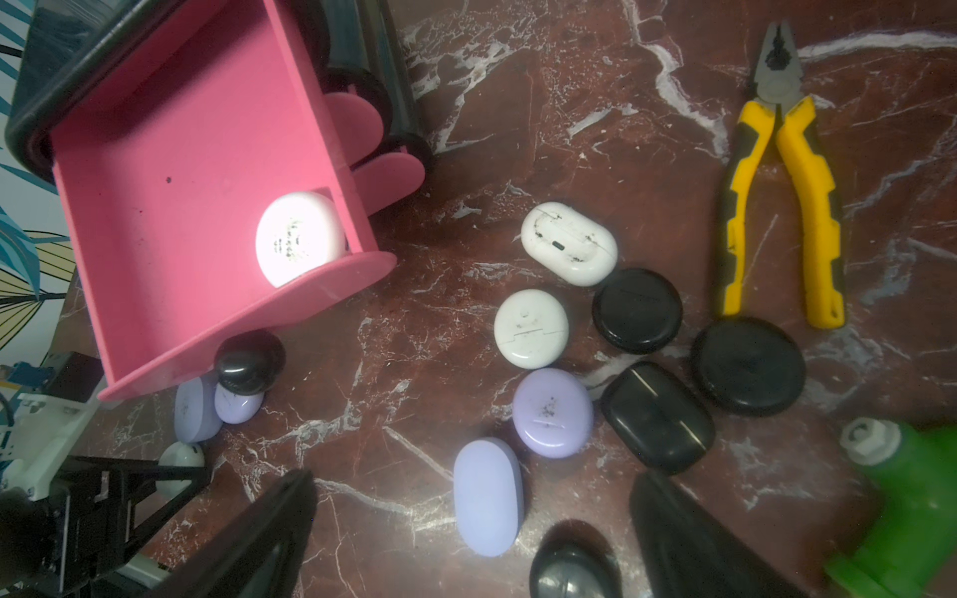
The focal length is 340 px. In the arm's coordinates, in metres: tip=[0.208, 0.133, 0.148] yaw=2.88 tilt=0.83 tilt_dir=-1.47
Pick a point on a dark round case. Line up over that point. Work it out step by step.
Dark round case: at (571, 569)
Spot straight below the gripper: (543, 443)
Offset right in the picture: about 0.012 m
Offset up in the picture: about -0.059 m
Picture right, in the arm's axes = (cos(yaw), sin(yaw)) = (cos(2.88), sin(2.88)) = (-0.966, 0.259)
Picture up, in the arm's axes = (-sin(yaw), cos(yaw)) = (-0.259, -0.966)
Move = offset right * picture right + offset up * picture up = 0.012 * (-0.966, 0.259) + (-0.059) * (-0.259, -0.966) = (0.004, 0.060) m
New position = tip + move = (0.208, 0.133) + (0.004, 0.060) = (0.212, 0.193) m
Length of the move = sqrt(0.004^2 + 0.060^2) = 0.060 m
Lined up before the move (within 0.02 m)? 0.060 >= 0.02, so no
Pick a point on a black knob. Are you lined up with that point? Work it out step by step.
Black knob: at (247, 362)
Spot straight below the gripper: (543, 443)
Offset right in the picture: about -0.118 m
Offset up in the picture: about 0.038 m
Picture right, in the arm's axes = (cos(yaw), sin(yaw)) = (cos(2.88), sin(2.88)) = (-0.966, 0.259)
Picture up, in the arm's axes = (-sin(yaw), cos(yaw)) = (-0.259, -0.966)
Move = offset right * picture right + offset up * picture up = -0.118 * (-0.966, 0.259) + 0.038 * (-0.259, -0.966) = (0.104, -0.067) m
New position = tip + move = (0.208, 0.133) + (0.104, -0.067) = (0.312, 0.066) m
Length of the move = sqrt(0.104^2 + (-0.067)^2) = 0.124 m
Lined up (within 0.02 m)? 0.124 >= 0.02, so no
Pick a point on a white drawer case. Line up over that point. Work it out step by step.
White drawer case: at (300, 237)
Spot straight below the gripper: (543, 443)
Offset right in the picture: about -0.088 m
Offset up in the picture: about 0.090 m
Picture right, in the arm's axes = (cos(yaw), sin(yaw)) = (cos(2.88), sin(2.88)) = (-0.966, 0.259)
Picture up, in the arm's axes = (-sin(yaw), cos(yaw)) = (-0.259, -0.966)
Move = offset right * picture right + offset up * picture up = -0.088 * (-0.966, 0.259) + 0.090 * (-0.259, -0.966) = (0.062, -0.110) m
New position = tip + move = (0.208, 0.133) + (0.062, -0.110) = (0.270, 0.023) m
Length of the move = sqrt(0.062^2 + (-0.110)^2) = 0.126 m
Lined up before the move (within 0.02 m)? 0.126 >= 0.02, so no
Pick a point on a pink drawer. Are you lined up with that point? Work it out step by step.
Pink drawer: at (170, 170)
Spot straight below the gripper: (543, 443)
Offset right in the picture: about -0.203 m
Offset up in the picture: about 0.150 m
Picture right, in the arm's axes = (cos(yaw), sin(yaw)) = (cos(2.88), sin(2.88)) = (-0.966, 0.259)
Picture up, in the arm's axes = (-sin(yaw), cos(yaw)) = (-0.259, -0.966)
Move = offset right * picture right + offset up * picture up = -0.203 * (-0.966, 0.259) + 0.150 * (-0.259, -0.966) = (0.157, -0.197) m
New position = tip + move = (0.208, 0.133) + (0.157, -0.197) = (0.365, -0.064) m
Length of the move = sqrt(0.157^2 + (-0.197)^2) = 0.252 m
Lined up (within 0.02 m)? 0.252 >= 0.02, so no
